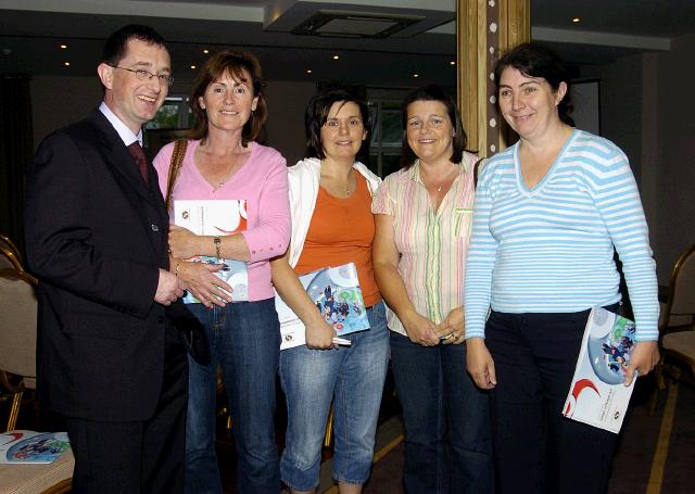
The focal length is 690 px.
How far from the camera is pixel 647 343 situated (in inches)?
75.4

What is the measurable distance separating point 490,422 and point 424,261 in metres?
0.58

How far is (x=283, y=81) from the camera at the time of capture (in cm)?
1359

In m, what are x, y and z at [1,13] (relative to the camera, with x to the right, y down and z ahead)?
(-3.80, -2.57, 7.59)

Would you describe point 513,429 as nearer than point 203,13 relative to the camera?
Yes

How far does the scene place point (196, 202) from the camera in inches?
84.7

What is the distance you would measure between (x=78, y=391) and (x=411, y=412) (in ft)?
3.83

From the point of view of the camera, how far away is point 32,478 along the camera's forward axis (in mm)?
2104

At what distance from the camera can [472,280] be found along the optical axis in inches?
85.7

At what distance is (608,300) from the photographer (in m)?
1.96

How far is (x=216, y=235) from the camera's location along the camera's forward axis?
2.15 m

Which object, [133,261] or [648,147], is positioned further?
[648,147]

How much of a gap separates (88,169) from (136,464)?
0.78 metres

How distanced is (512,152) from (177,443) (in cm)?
135

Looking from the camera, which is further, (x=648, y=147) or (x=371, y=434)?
(x=648, y=147)

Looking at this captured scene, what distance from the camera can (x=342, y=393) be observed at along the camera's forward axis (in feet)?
8.10

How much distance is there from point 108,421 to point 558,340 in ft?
4.07

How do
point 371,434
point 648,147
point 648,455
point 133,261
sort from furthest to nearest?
1. point 648,147
2. point 648,455
3. point 371,434
4. point 133,261

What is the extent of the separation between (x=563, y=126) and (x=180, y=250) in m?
1.20

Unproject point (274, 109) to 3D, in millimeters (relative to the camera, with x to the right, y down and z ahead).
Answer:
(-1439, -2707, 13555)

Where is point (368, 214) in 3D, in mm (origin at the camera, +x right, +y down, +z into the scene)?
(77, -118, 2506)

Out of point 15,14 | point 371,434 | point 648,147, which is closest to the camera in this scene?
point 371,434

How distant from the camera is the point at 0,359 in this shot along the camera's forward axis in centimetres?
298
